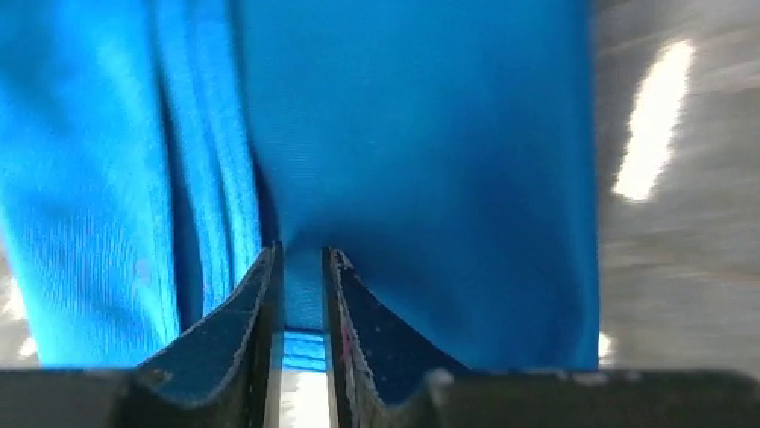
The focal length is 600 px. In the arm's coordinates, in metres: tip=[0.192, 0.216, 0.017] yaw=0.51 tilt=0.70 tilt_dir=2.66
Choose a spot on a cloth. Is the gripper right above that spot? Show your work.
Cloth: at (234, 34)
Spot straight below the gripper: (308, 259)
Error right in the image ~ -0.018 m
Error up in the image ~ 0.056 m
Image right, in the arm's axes = (cos(yaw), sin(yaw)) = (cos(0.51), sin(0.51)) = (0.873, 0.488)
Image up, in the arm's axes = (-sin(yaw), cos(yaw)) = (-0.488, 0.873)
Move = error right * image right + error up * image up = -0.018 * (0.873, 0.488) + 0.056 * (-0.488, 0.873) = (-0.043, 0.040) m
Goal = tip + move = (0.192, 0.216) + (-0.043, 0.040) = (0.149, 0.256) m
Distance to move = sqrt((-0.043)**2 + 0.040**2) = 0.059 m
Lined up (within 0.02 m)? 0.059 >= 0.02, so no
